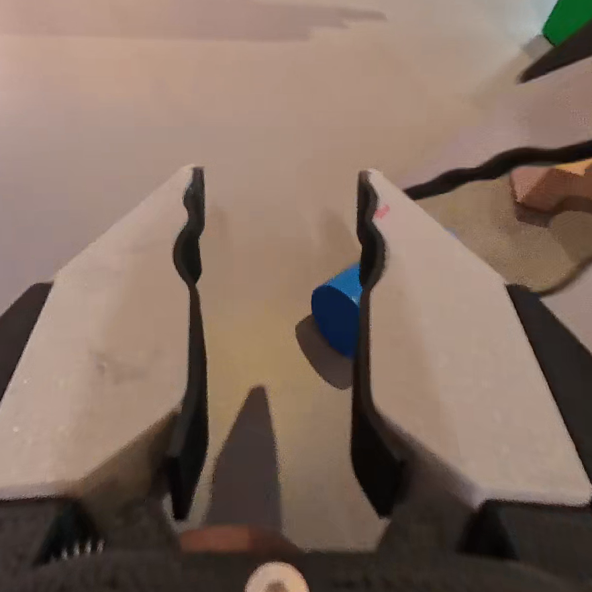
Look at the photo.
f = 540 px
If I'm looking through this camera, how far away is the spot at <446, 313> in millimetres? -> 89 mm
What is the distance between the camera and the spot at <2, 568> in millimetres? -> 59 mm
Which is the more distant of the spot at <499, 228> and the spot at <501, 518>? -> The spot at <499, 228>
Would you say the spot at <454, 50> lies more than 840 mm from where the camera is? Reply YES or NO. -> NO
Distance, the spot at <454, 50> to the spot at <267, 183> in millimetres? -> 199 mm
